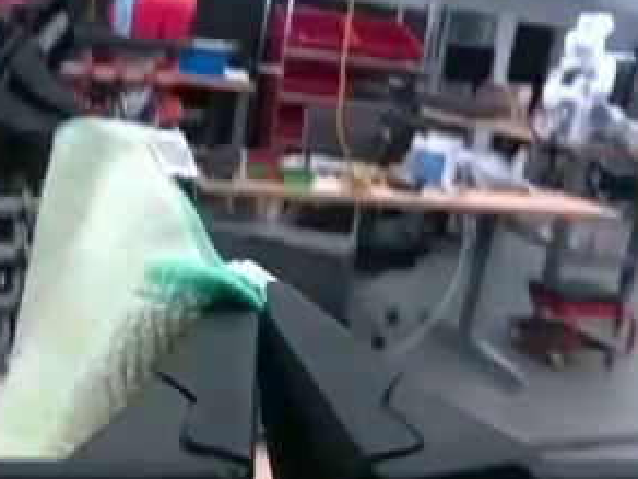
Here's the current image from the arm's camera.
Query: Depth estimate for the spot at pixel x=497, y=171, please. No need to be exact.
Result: The camera is 3.2 m from the spot at pixel x=497, y=171.
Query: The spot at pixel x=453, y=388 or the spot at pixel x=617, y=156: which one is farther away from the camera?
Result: It's the spot at pixel x=617, y=156.
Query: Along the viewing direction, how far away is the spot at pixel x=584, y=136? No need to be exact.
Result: 3.7 m from the camera.
